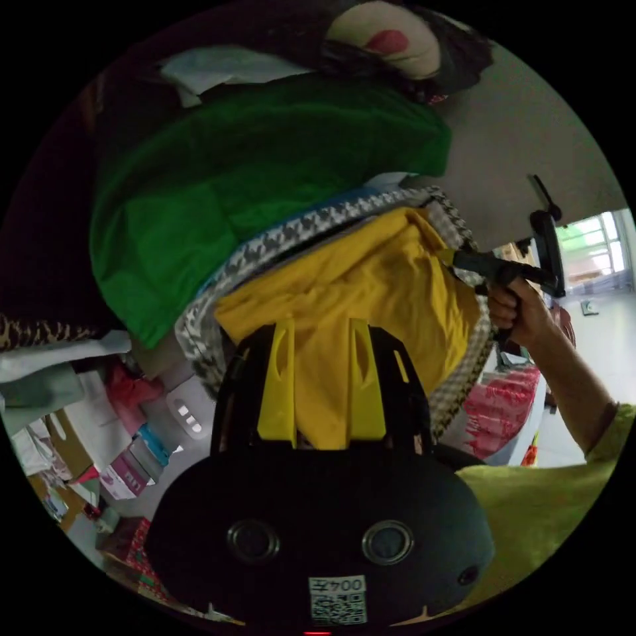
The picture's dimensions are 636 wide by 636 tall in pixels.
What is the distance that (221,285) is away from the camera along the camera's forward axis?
157 mm

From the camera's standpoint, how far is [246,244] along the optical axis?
0.169 meters

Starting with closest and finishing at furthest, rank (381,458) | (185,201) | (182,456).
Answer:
(381,458), (185,201), (182,456)

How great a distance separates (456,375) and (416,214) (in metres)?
0.287

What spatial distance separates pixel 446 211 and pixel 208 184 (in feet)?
1.255

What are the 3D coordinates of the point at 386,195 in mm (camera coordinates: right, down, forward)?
(94, -184, 221)

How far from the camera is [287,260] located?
199 mm

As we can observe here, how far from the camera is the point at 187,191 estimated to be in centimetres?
11.5

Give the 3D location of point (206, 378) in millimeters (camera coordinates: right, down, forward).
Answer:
(-97, 45, 137)

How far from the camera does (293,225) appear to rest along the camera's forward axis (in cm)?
18.3

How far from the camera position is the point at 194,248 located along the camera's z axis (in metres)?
0.141

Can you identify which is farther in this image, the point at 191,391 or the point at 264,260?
the point at 191,391

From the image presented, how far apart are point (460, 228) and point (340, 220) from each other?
10.66 inches

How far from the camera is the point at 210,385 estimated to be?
0.137m

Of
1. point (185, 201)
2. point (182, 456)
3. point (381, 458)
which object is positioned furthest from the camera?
point (182, 456)

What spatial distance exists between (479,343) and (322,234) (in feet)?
1.130

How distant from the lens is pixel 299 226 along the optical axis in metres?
0.185

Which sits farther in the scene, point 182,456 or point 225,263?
point 182,456

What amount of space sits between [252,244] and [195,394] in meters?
0.866

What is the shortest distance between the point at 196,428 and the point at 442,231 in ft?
3.870

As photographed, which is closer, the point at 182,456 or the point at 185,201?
the point at 185,201

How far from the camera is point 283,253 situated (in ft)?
0.617

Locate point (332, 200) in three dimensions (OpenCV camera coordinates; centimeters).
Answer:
(1.5, -16.5, 21.7)
